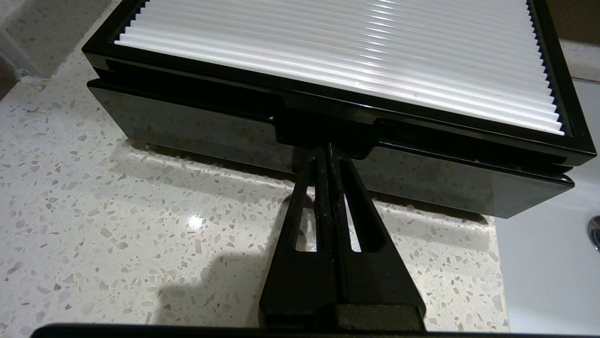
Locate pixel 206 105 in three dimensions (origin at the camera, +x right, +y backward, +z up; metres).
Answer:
(-0.041, -0.132, 0.030)

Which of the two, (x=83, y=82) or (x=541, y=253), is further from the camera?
(x=541, y=253)

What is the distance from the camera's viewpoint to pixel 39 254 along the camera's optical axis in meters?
0.149

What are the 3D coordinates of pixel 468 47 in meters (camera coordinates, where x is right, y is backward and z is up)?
(0.082, -0.146, 0.062)

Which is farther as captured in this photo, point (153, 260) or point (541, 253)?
point (541, 253)

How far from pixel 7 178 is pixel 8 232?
0.034m

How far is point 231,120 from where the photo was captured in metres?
0.135

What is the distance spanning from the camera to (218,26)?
140mm

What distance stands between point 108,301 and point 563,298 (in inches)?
15.31

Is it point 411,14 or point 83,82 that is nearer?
point 411,14

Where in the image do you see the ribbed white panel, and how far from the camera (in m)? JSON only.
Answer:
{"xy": [351, 51], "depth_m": 0.138}

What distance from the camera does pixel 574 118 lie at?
129 millimetres

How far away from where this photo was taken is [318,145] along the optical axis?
5.31 inches

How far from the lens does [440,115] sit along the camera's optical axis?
0.403ft

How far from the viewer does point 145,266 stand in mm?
150

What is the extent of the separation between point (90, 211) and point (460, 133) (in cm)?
18.5

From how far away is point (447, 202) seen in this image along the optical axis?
15.9cm

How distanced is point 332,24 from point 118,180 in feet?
0.469
